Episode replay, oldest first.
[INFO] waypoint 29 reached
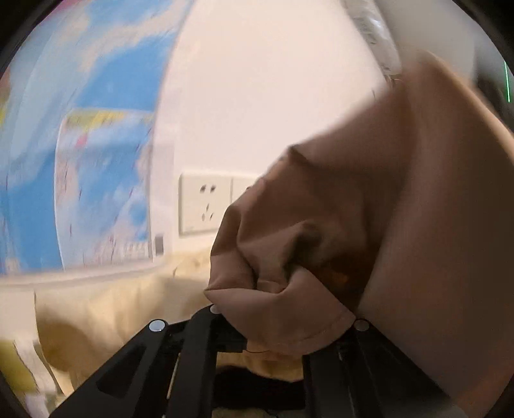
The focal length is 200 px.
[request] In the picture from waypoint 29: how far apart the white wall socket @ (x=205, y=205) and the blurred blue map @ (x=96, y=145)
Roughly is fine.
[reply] 18 centimeters
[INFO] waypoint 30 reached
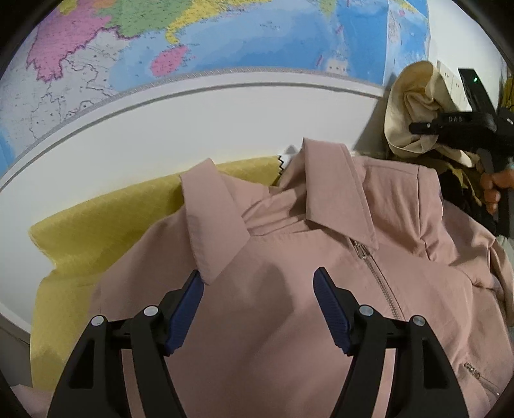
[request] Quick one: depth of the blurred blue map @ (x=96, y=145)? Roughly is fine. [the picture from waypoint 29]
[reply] 16 centimeters
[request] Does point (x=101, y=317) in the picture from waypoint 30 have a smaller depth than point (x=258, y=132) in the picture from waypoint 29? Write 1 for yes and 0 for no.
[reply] 1
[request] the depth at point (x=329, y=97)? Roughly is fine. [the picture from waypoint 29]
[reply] 47 centimeters
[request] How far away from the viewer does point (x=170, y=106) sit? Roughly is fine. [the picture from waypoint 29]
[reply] 21 centimeters
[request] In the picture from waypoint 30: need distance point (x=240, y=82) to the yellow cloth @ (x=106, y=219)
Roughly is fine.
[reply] 23 centimeters
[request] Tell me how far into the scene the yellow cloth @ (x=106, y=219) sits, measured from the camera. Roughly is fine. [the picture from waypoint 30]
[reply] 19 centimeters
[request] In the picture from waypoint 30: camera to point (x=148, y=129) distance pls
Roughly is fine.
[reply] 19 centimeters
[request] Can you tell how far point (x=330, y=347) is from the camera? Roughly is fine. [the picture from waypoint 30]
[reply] 12 centimeters
